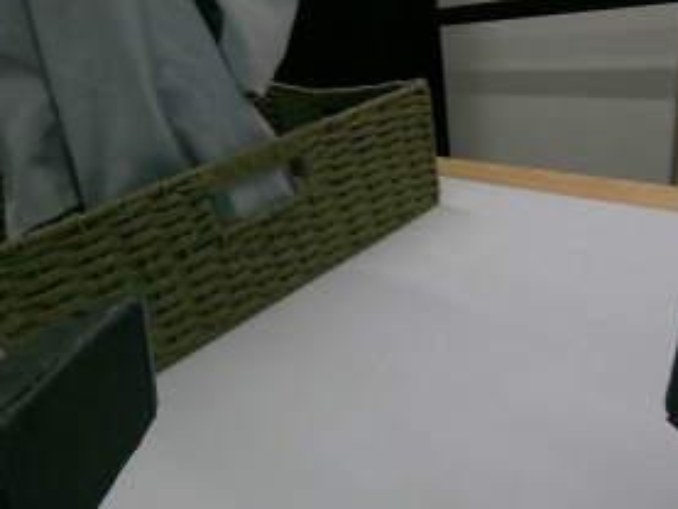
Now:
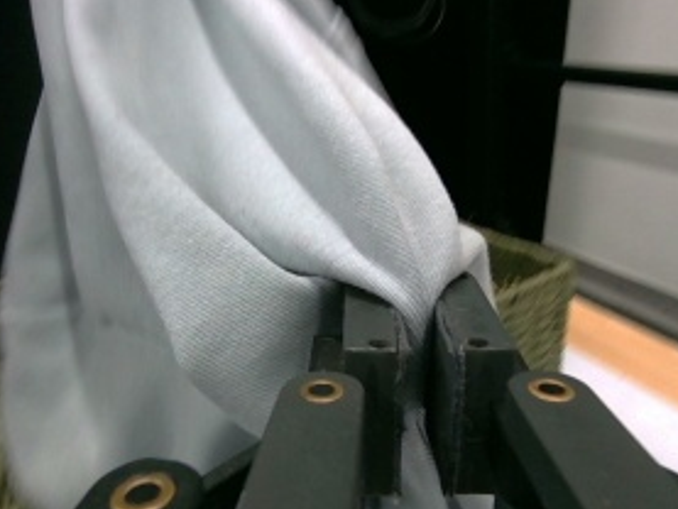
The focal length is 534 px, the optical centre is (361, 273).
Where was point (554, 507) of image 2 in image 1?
on the gripper
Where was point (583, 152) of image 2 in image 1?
[473, 95]
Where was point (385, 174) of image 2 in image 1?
out of view
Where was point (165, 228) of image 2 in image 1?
out of view
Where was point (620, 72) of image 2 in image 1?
[483, 5]
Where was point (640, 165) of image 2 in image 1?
[521, 94]
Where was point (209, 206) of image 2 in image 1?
out of view
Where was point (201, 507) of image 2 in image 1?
on the gripper
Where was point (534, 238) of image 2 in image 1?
hidden
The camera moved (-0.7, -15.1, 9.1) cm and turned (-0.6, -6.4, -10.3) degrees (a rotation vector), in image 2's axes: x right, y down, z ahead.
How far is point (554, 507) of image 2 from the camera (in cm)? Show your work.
In image 1: it moves with the camera, so can't triangulate
Estimated depth ≈ 5.7 cm
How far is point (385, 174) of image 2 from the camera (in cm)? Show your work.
In image 1: out of view, so can't triangulate
Estimated depth ≈ 9.5 cm
